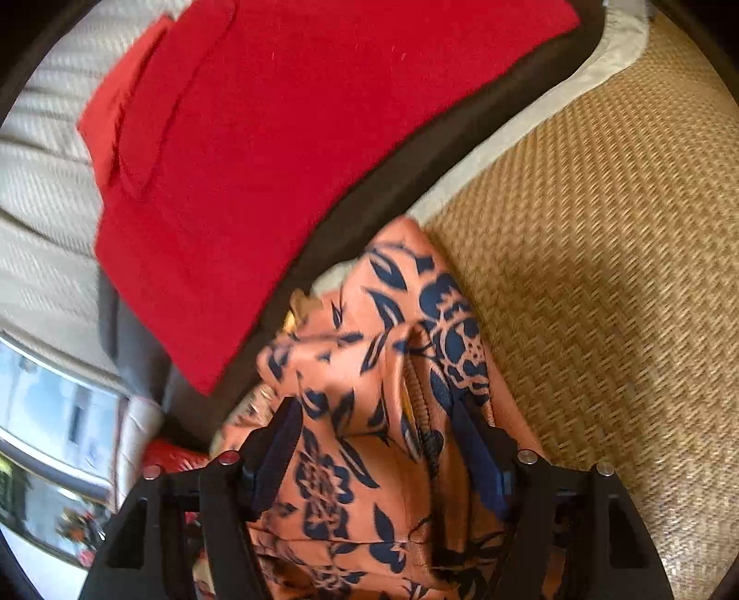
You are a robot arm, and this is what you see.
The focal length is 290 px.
Could you work out the distance between the point at 252,338 and the point at 250,489?
A. 1.173 m
B. 2.429 m
C. 0.567 m
D. 0.274 m
D
depth from camera for the point at 252,338
A. 0.093 m
B. 0.585 m
C. 0.171 m
D. 0.316 m
D
Calculate the distance from the point at 342,452 to the point at 253,380.
A. 0.456 m
B. 0.779 m
C. 1.330 m
D. 0.267 m
D
Which is the far one, the point at 250,489 or the point at 457,516?
A. the point at 457,516
B. the point at 250,489
A
Which is closest to the camera between the point at 471,357 and the point at 253,380?
A. the point at 253,380
B. the point at 471,357
B
What distance is the point at 495,428 from the camera at?
A. 0.155 m
B. 0.087 m
B
Camera distance of the point at 342,452?
A. 0.192 m
B. 0.305 m
C. 0.121 m
C
How far apart, point to point, are the point at 457,516 and the point at 495,428?
A. 0.041 m
B. 0.021 m
A
